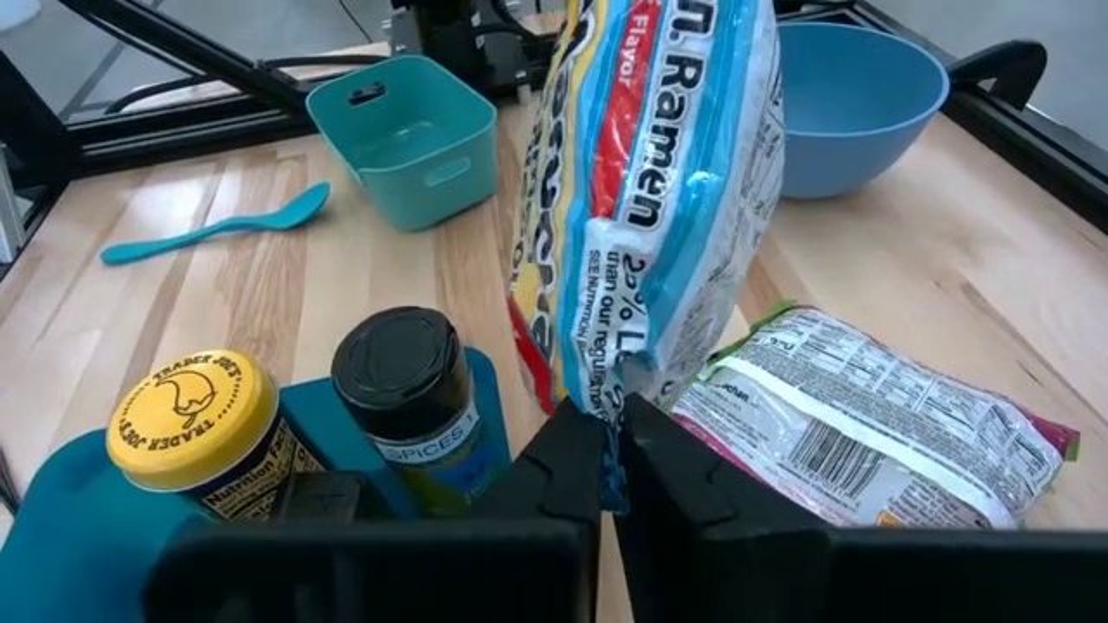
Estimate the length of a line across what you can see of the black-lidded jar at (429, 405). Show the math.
Physical size ≈ 3.9 cm
Edges: (374, 442), (470, 378)
Apparent size = √((470 - 374)² + (442 - 378)²) = 115 px
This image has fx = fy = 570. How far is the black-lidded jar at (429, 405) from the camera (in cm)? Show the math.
Depth = focal length · physical size / apparent size = 570 · 3.9 / 115 = 19.3 cm
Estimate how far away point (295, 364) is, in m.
0.33
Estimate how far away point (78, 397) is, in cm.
33.4
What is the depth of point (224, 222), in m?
0.43
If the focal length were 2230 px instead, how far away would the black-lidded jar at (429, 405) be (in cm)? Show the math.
Depth = focal length · physical size / apparent size = 2230 · 3.9 / 115 = 75.6 cm
